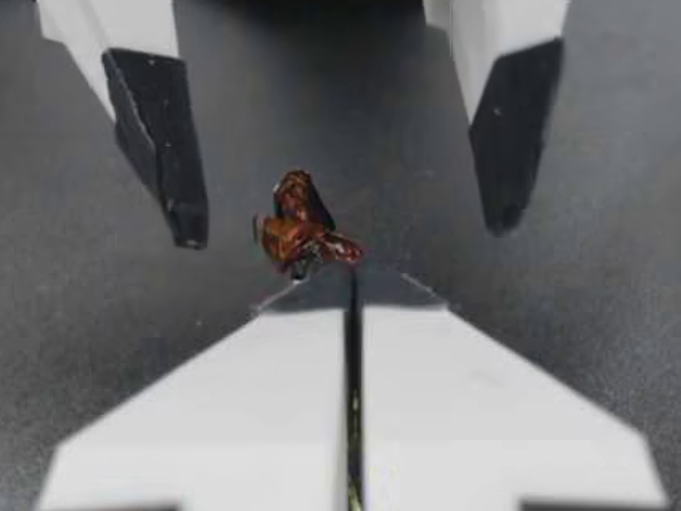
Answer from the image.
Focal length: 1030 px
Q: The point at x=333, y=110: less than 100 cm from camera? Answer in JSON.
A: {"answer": true}
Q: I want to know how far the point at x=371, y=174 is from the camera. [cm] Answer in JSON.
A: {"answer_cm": 44.7}
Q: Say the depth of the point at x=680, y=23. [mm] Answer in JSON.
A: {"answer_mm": 489}
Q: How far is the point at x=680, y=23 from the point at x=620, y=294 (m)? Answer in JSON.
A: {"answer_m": 0.166}
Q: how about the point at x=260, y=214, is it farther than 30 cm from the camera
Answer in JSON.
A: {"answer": true}
